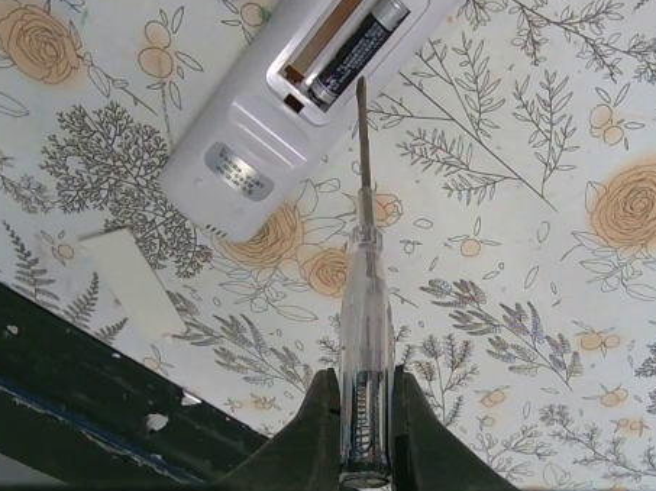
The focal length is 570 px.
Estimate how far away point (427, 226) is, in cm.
25.7
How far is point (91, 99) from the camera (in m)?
0.222
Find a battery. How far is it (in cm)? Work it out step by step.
Position in the image: (387, 13)
Opposite edges: (316, 102), (399, 0)
Apparent size = sqrt((399 - 316)^2 + (102 - 0)^2) = 132 px
Real size: about 4.4 cm
Distance = focal length * real size / apparent size = 570 * 4.4 / 132 = 19.0 cm
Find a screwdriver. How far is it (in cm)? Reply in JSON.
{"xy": [365, 304], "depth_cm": 14.7}
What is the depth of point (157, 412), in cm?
32.9
